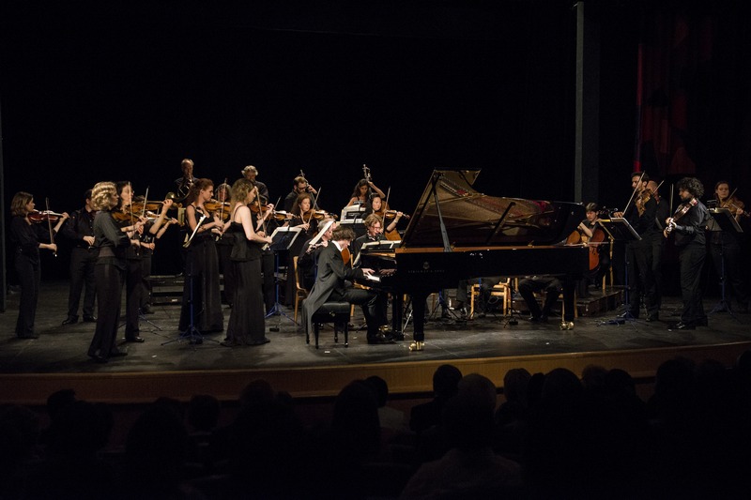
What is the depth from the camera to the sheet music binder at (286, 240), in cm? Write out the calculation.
Edge pixels: (269, 247), (303, 229)
Real size parallel to the image plane: about 45.3 cm
Apparent size = sqrt((303 - 269)^2 + (247 - 229)^2) = 38 px
Focal length: about 720 px
Depth = focal length * real size / apparent size = 720 * 45.3 / 38 = 858.3 cm
